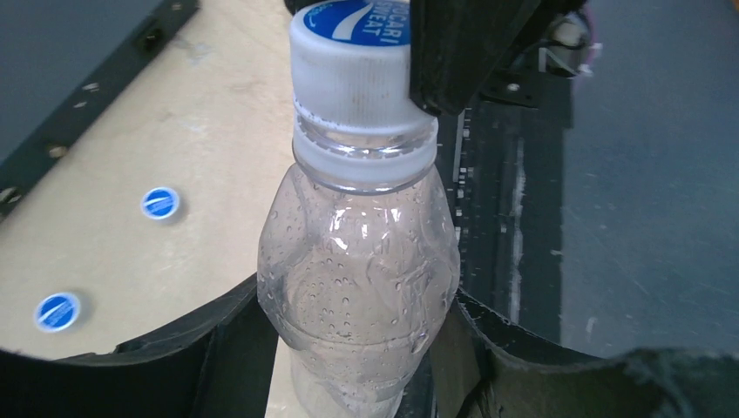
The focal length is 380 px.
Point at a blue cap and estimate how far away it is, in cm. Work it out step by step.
Pixel: (57, 311)
Edges: (57, 293), (57, 331)
Size in the image = 331 - 293 = 38 px
Real size ~ 2.8 cm
Depth = focal length * real size / size in the image = 380 * 2.8 / 38 = 28.0 cm
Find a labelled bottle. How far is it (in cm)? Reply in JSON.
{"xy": [357, 274], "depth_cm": 8.5}
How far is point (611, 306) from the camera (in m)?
0.373
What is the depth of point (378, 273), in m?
0.085
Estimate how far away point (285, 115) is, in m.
0.377
